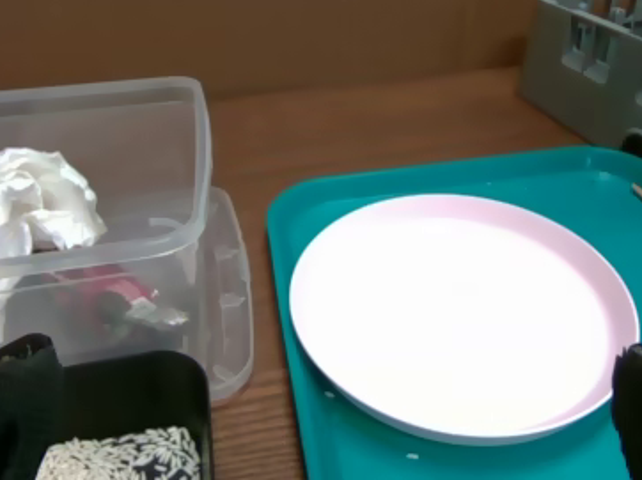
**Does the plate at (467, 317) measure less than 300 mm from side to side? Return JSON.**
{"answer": true}

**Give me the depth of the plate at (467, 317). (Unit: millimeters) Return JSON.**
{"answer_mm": 325}

